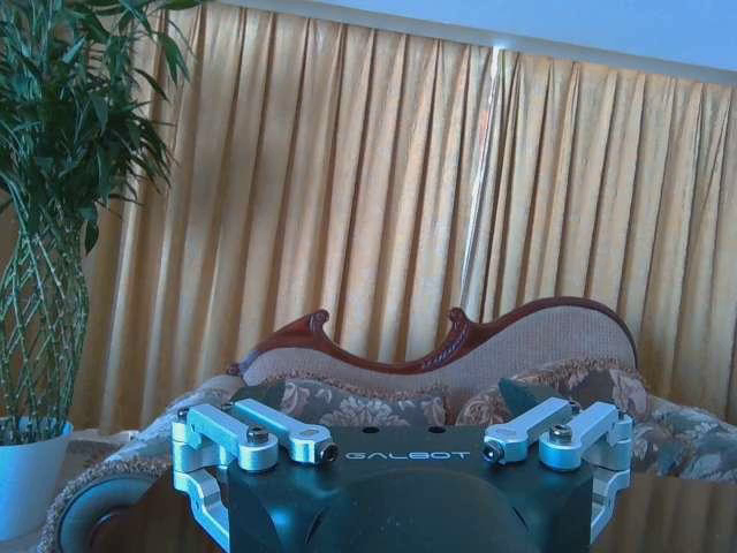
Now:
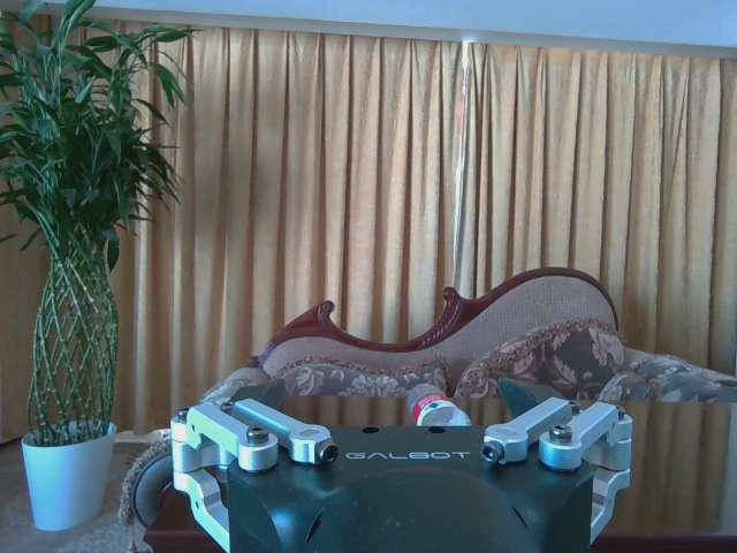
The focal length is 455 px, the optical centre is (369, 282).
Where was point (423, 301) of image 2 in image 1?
[426, 320]
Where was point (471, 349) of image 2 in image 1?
[476, 379]
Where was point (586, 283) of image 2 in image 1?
[607, 318]
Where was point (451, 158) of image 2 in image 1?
[470, 169]
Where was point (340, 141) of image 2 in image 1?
[353, 139]
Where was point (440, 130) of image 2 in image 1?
[461, 139]
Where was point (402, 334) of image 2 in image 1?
[399, 354]
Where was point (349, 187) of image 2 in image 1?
[358, 189]
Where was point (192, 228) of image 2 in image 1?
[185, 217]
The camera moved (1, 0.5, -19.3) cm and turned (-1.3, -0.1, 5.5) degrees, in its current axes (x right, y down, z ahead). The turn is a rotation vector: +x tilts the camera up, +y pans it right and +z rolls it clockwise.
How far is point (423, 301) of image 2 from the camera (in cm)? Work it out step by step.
In image 1: (426, 320)
Lens distortion: small
Without the rotation = (426, 320) rotated by (1.3, 0.1, -5.5) degrees = (430, 304)
Disparity in x = 430 − 423 = 7 px, too small to triangulate
Estimated depth ≈ 259.5 cm
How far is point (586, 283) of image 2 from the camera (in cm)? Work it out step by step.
In image 1: (607, 318)
Lens distortion: small
Without the rotation = (607, 318) rotated by (1.3, 0.1, -5.5) degrees = (610, 285)
Disparity in x = 610 − 586 = 24 px
Pixels from centre = 610 − 369 = 241 px
Depth = (focal length × move right − pixels from centre × move ahead) / disparity = (455 × 1 − 241 × (-19.3)) / 24 = (455 − (-4651.3)) / 24 = 5106.3 / 24 = 212.8 cm
